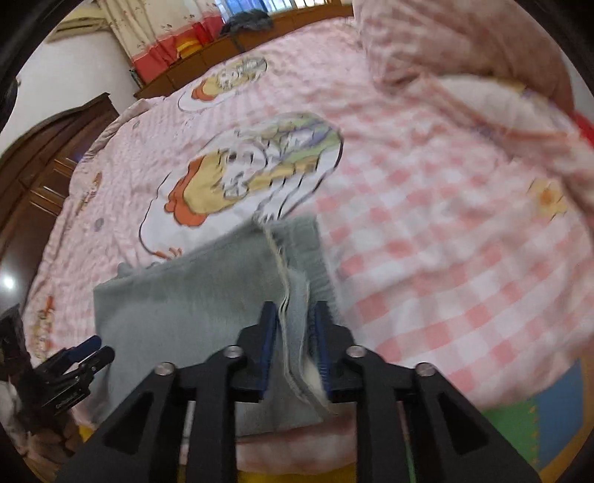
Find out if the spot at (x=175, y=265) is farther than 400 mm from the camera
no
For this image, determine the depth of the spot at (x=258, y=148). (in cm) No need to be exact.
30 cm
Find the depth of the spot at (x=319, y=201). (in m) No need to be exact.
0.21 m
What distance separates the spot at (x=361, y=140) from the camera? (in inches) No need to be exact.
9 in
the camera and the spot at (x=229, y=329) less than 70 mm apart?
no
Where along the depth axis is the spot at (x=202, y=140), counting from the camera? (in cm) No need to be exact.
40 cm
